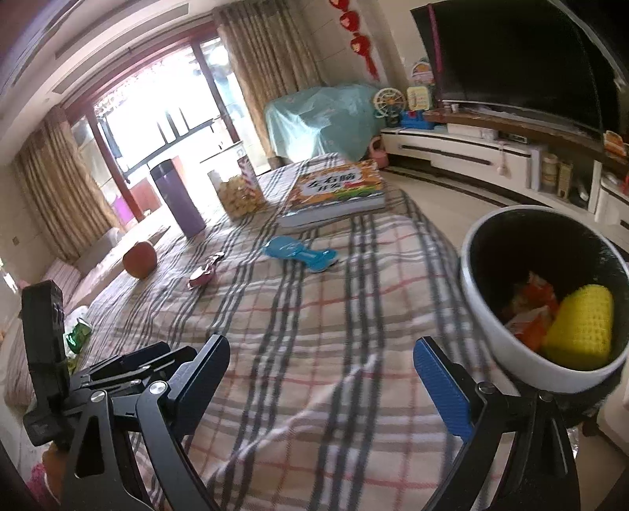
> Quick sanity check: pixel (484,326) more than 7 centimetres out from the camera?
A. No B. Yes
B
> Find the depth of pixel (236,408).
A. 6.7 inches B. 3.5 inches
A
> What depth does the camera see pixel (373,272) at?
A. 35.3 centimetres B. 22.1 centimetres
B
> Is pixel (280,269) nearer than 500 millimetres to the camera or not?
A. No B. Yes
B
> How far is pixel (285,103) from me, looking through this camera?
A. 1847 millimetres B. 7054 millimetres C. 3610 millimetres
A
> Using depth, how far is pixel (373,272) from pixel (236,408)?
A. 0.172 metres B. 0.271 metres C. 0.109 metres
A
